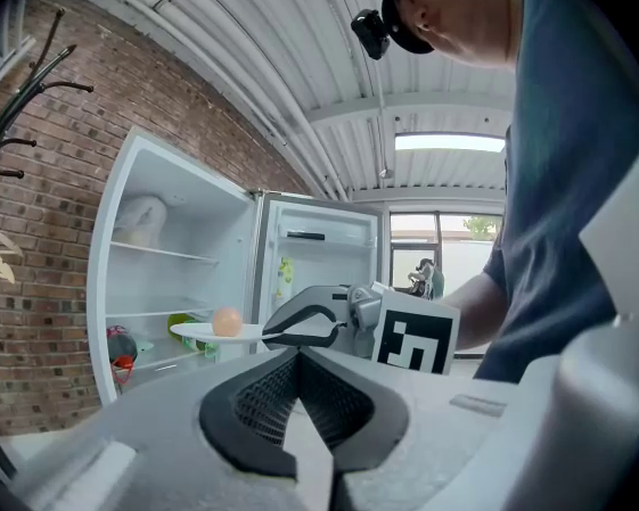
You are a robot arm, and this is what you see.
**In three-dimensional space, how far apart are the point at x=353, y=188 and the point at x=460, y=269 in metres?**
2.709

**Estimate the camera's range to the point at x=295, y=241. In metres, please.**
0.574

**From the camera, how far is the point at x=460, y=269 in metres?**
2.929

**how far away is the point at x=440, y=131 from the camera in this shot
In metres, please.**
1.336

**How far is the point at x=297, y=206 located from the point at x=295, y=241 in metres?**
0.134

